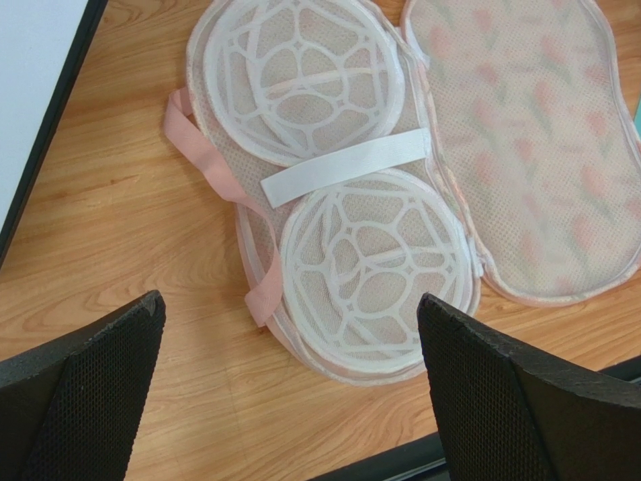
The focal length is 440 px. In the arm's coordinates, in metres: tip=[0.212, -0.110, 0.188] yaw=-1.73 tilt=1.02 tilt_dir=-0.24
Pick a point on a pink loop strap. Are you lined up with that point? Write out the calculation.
Pink loop strap: at (263, 297)
Spot straight below the gripper: (267, 304)
Error right in the picture ≈ -0.003 m
Error up in the picture ≈ 0.005 m
Picture right, in the arm's axes = (cos(yaw), sin(yaw)) = (cos(-1.73), sin(-1.73)) = (-0.159, -0.987)
Picture up, in the arm's axes = (-sin(yaw), cos(yaw)) = (0.987, -0.159)
Move = error right × picture right + error up × picture up = -0.003 × (-0.159, -0.987) + 0.005 × (0.987, -0.159) = (0.005, 0.002) m
Goal = tip + move = (0.212, -0.110) + (0.005, 0.002) = (0.217, -0.108) m
Length of the move = √(0.005² + 0.002²) = 0.005 m
Lined up (within 0.02 m)? 0.005 < 0.02, so yes
